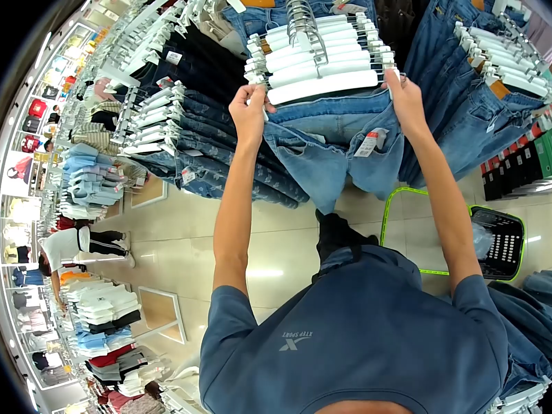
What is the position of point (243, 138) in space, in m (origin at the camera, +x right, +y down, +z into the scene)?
(-0.062, -0.127, 0.379)

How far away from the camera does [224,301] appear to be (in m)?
0.289

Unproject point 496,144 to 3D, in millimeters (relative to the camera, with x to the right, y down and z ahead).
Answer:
(838, -275, 453)

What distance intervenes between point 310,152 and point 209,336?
46.7cm

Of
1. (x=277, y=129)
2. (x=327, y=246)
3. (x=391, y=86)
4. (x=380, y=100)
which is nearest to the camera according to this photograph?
(x=391, y=86)

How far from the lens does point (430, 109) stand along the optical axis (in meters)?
0.543

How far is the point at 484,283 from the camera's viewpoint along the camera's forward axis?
18.2 centimetres

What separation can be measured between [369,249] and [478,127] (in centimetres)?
52.8

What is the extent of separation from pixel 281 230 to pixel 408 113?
4.633 feet

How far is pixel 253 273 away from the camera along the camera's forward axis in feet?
5.583

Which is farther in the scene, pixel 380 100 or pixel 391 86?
pixel 380 100

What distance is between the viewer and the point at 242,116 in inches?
14.42

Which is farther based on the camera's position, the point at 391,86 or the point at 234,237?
the point at 234,237

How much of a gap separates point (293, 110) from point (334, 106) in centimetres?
8.1

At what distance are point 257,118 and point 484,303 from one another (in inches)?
19.03

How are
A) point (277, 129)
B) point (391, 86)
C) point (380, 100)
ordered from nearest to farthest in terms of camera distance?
point (391, 86)
point (380, 100)
point (277, 129)

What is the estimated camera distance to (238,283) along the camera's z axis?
337 millimetres

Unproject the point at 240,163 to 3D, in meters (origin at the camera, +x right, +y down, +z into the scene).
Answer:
(-0.067, -0.081, 0.388)

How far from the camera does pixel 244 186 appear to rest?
397 millimetres

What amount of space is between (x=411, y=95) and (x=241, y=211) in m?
0.376

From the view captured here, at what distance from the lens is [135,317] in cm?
138.3

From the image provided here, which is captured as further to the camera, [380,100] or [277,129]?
[277,129]

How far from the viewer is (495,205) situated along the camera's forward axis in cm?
96.6
